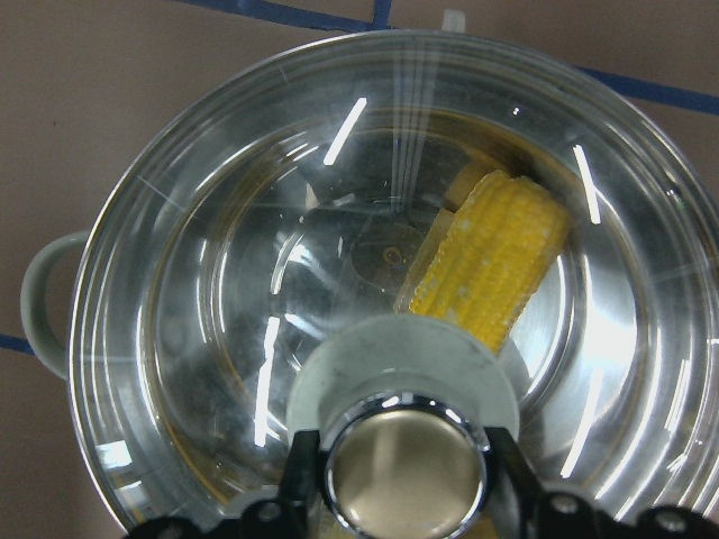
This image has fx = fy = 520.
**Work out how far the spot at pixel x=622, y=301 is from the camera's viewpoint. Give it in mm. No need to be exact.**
222

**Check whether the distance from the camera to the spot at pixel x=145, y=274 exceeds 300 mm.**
no

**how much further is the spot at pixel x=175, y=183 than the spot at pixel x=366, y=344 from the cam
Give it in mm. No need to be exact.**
33

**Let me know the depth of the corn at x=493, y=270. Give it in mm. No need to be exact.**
229

